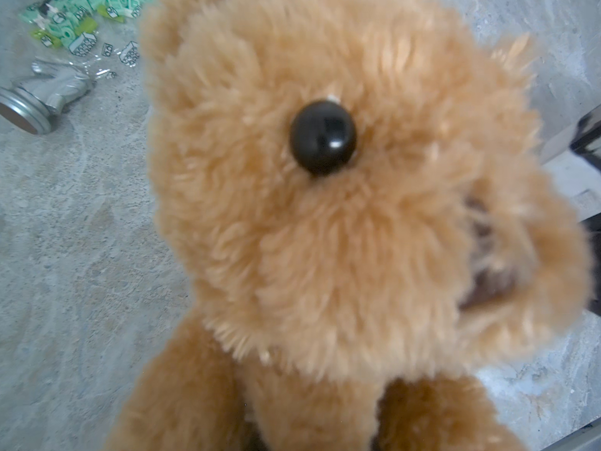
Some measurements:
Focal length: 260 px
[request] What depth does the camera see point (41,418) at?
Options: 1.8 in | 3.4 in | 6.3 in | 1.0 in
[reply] 6.3 in
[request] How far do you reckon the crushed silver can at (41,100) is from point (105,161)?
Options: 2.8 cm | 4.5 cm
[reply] 4.5 cm
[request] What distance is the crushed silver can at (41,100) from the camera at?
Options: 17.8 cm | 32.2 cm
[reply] 17.8 cm
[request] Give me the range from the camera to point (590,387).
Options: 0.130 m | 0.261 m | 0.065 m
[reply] 0.261 m
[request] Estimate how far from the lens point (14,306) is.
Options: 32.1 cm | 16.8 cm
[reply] 16.8 cm
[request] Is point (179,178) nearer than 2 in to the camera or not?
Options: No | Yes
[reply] No
